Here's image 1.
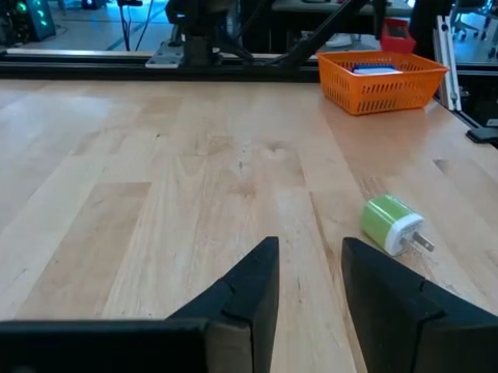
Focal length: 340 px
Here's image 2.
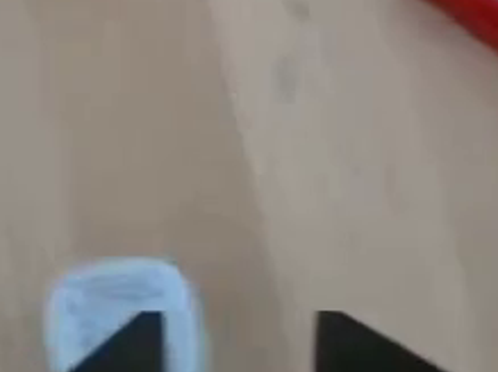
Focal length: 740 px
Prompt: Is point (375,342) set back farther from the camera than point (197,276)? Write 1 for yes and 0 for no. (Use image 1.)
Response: 0

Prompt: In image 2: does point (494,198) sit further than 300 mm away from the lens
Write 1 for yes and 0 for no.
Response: 0

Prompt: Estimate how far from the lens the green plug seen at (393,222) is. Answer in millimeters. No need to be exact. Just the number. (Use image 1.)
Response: 217

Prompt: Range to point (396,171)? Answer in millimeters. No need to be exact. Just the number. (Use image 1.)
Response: 317

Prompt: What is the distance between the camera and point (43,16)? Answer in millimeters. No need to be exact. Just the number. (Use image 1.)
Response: 3722

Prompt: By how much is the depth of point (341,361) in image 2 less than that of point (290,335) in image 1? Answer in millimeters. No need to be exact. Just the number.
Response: 92

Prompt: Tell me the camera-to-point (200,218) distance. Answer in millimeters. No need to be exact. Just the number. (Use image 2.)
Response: 186

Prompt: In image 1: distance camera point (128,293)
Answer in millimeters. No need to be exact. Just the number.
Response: 209

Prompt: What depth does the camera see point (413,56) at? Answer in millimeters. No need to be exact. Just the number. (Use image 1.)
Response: 466

